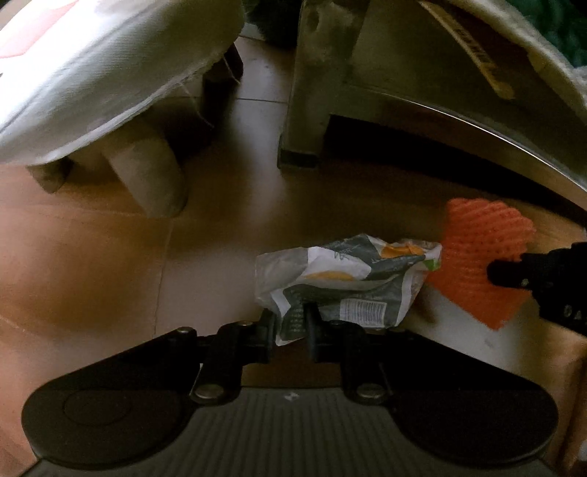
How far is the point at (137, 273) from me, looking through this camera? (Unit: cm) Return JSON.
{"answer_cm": 20.3}
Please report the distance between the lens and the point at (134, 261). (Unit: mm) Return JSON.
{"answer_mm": 205}
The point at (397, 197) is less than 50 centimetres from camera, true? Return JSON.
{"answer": true}
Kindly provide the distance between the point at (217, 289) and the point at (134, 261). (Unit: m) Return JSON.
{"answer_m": 0.078}
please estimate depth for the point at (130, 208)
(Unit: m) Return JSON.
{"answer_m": 0.212}
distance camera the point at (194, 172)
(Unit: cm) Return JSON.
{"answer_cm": 22.5}
